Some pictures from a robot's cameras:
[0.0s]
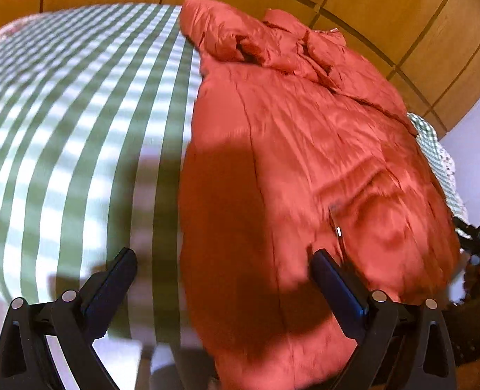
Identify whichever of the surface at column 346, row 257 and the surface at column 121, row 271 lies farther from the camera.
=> The surface at column 346, row 257.
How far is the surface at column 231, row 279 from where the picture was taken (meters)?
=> ~0.090 meters.
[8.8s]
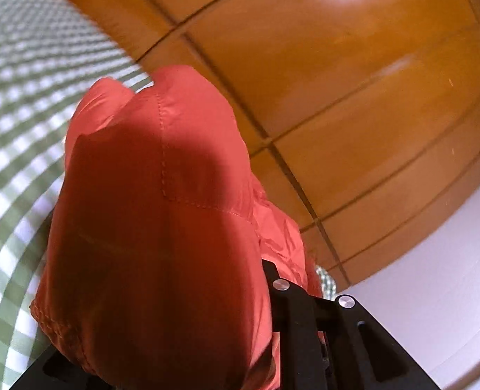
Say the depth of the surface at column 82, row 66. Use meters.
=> ~0.233 meters.
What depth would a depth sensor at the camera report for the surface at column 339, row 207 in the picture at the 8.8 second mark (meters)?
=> ~0.722 meters.
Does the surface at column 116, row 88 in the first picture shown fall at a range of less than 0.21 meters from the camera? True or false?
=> True.
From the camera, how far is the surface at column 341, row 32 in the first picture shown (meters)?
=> ~0.421 meters.
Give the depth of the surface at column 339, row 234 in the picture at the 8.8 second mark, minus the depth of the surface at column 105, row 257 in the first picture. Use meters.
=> 0.720 meters.
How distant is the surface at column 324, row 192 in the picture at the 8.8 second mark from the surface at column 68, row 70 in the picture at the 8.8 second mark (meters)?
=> ~0.740 meters.
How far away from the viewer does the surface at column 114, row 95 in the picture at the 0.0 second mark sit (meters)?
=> ~0.133 meters.
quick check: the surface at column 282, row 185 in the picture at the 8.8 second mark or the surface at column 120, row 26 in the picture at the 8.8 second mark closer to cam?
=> The surface at column 120, row 26 in the picture at the 8.8 second mark.
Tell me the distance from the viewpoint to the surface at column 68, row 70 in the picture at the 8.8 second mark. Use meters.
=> ~0.202 meters.
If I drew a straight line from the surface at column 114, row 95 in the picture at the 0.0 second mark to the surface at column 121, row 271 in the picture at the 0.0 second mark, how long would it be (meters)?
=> ~0.132 meters.
